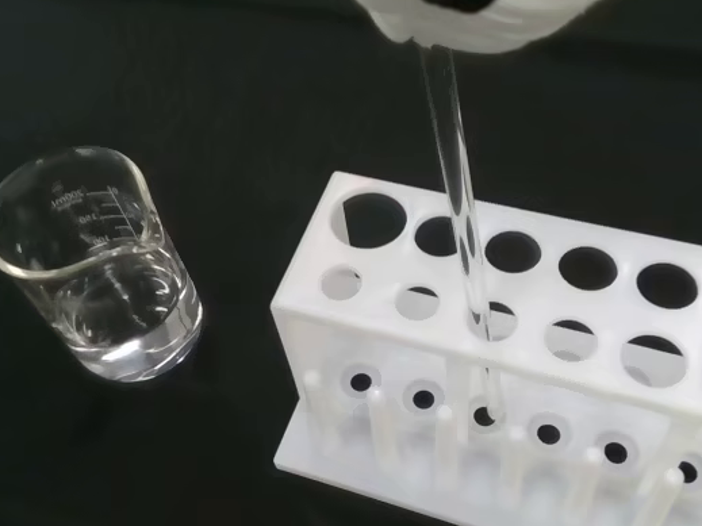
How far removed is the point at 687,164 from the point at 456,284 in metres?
0.21

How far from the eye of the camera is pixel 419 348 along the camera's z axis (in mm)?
305

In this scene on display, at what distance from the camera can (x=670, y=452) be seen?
0.31 metres

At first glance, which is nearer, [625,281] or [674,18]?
[625,281]

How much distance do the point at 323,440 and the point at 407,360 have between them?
5.9cm

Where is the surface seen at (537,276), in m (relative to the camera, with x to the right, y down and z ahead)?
(0.071, 0.005, 0.314)

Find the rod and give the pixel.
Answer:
(459, 207)

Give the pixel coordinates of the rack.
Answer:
(547, 390)

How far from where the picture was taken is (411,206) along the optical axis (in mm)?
341

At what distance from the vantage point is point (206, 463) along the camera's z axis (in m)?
0.38

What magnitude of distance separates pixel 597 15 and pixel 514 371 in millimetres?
324

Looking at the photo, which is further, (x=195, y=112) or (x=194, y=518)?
(x=195, y=112)

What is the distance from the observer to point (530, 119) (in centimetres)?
48.3

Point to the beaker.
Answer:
(94, 268)

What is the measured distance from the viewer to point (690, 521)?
33.9 cm

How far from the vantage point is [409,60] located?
0.52 meters

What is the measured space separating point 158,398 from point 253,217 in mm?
115

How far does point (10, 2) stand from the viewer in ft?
1.96

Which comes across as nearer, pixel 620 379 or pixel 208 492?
pixel 620 379

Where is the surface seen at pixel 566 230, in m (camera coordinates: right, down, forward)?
(0.085, -0.013, 0.325)
